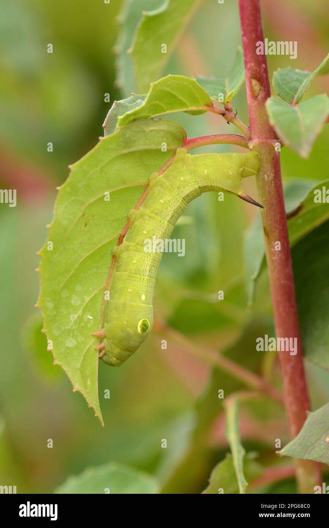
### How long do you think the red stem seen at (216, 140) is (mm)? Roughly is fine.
about 15 mm

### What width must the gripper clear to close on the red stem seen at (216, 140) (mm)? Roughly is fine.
about 2 mm

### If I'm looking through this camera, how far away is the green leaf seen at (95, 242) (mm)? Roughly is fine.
about 188 mm

